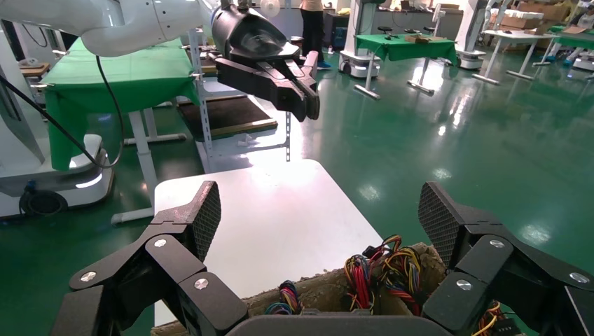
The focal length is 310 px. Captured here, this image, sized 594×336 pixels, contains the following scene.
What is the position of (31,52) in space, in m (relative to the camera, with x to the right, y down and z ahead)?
(-2.452, -1.094, 2.778)

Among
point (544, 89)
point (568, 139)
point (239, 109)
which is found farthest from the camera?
point (544, 89)

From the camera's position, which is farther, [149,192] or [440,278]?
[149,192]

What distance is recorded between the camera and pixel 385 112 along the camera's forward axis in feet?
10.588

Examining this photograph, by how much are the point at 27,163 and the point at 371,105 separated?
295.6 centimetres

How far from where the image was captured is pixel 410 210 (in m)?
1.924

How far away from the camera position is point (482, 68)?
5.049m

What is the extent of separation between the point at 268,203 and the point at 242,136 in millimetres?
1011

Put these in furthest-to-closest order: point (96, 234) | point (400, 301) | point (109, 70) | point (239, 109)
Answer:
1. point (239, 109)
2. point (96, 234)
3. point (109, 70)
4. point (400, 301)

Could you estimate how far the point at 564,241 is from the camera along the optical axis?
5.704 ft

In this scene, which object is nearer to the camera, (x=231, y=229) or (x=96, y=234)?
(x=231, y=229)

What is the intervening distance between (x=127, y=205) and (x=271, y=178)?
4.210 feet

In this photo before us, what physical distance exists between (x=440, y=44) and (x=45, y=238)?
3.860 metres

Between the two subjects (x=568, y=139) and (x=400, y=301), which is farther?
(x=568, y=139)

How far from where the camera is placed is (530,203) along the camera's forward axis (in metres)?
2.021

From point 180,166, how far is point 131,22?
6.184 feet

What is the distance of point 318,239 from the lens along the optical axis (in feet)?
2.696

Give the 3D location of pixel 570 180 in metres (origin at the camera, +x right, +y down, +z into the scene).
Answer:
(2.018, 0.067, 2.250)

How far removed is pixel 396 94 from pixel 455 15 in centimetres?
286.9

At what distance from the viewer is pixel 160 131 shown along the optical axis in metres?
2.719

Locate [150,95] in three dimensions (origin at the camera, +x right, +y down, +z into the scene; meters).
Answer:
(-0.644, -0.329, 1.320)

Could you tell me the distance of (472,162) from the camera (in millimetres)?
2432

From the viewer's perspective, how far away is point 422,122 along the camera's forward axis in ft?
9.981
